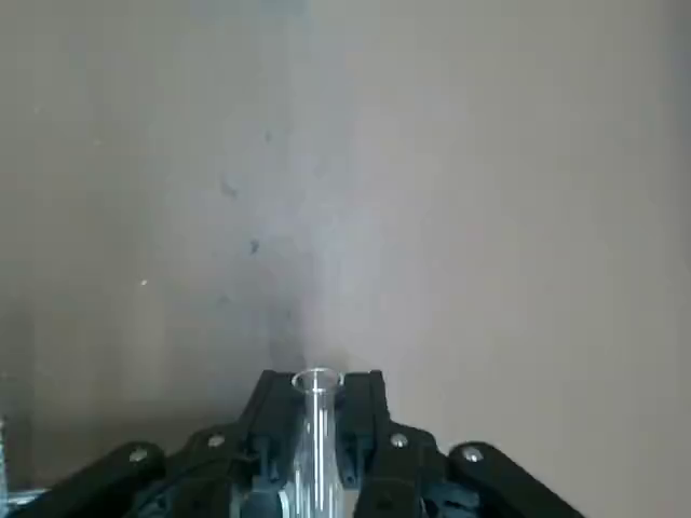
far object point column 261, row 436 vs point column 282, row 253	point column 282, row 253
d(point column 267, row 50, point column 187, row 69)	4.6 centimeters
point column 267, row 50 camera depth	23.6 centimeters
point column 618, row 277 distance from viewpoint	25.2 centimeters
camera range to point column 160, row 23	22.8 centimeters
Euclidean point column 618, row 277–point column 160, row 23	30.4 centimeters
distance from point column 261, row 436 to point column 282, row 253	12.9 centimeters
